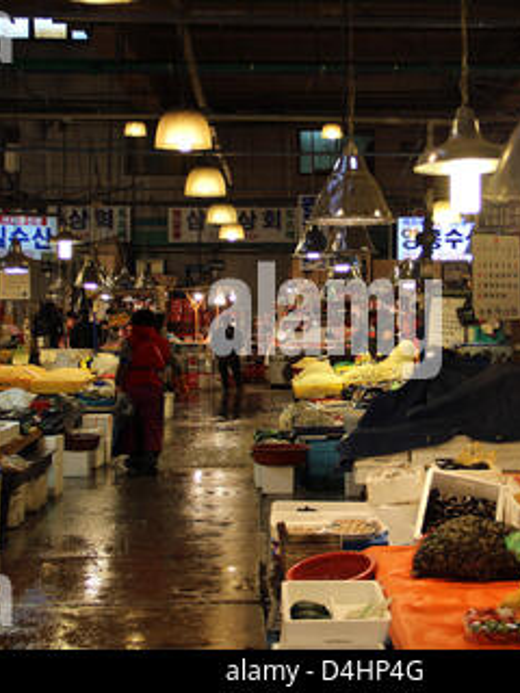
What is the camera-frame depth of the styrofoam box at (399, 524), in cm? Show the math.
Edges: (374, 510), (417, 510)
Physical span parallel to the image plane ≈ 27.3 cm
Span in pixels = 417 − 374 = 43 px
Focal length ≈ 920 px
Depth = focal length × physical span / span in pixels = 920 × 27.3 / 43 = 584.1 cm
